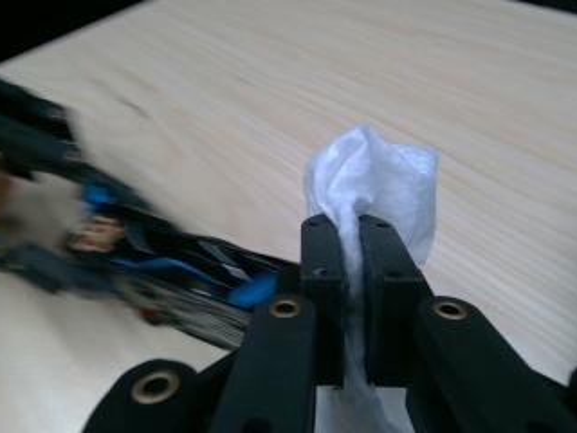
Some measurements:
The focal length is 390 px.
(1) Does the car at (184, 276) lie farther from the camera than the spot at (258, 325)?
Solution: yes
(2) in the picture how much farther away the spot at (264, 105) is than the spot at (356, 405)
(in centimetres)
Solution: about 22.5 cm
(3) Need depth of the spot at (233, 40) from the camera. (in centimetres)
Solution: about 38.4 cm
(4) nearer the camera? the spot at (291, 412) or the spot at (51, 255)
Solution: the spot at (291, 412)
(5) is the camera less than 14 cm away from the spot at (494, 210)
Solution: no
